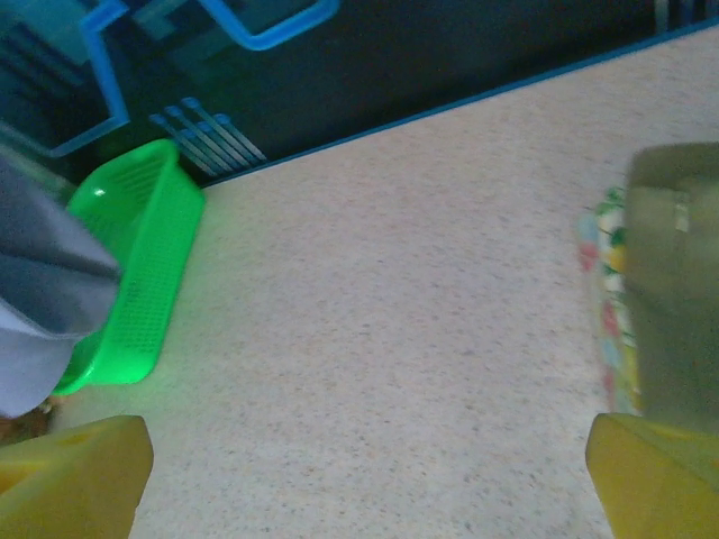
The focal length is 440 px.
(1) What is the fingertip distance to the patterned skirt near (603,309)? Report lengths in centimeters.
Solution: 28
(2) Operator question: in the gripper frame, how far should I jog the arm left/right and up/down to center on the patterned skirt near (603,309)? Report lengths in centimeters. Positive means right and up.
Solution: 17, -9
